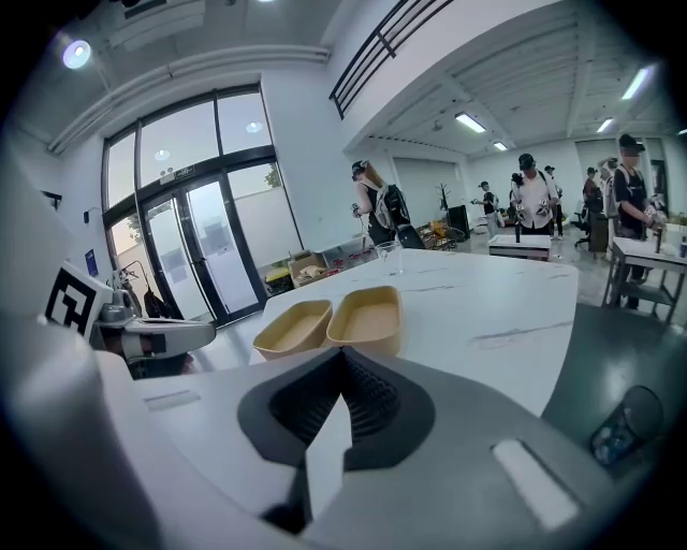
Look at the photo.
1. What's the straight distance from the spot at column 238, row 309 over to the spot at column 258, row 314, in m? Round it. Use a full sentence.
The actual distance between the spot at column 238, row 309 and the spot at column 258, row 314 is close to 0.35 m.
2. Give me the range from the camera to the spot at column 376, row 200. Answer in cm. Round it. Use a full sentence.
The spot at column 376, row 200 appears at a camera distance of 147 cm.
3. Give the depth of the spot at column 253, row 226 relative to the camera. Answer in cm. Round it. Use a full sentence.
In camera coordinates, the spot at column 253, row 226 has a depth of 247 cm.
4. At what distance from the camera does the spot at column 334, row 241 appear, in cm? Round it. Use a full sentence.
The spot at column 334, row 241 lies at roughly 279 cm from the camera.
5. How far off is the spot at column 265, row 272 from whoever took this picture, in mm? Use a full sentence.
From where the picture was taken, the spot at column 265, row 272 is about 2634 mm away.
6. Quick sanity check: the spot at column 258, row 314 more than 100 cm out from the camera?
yes
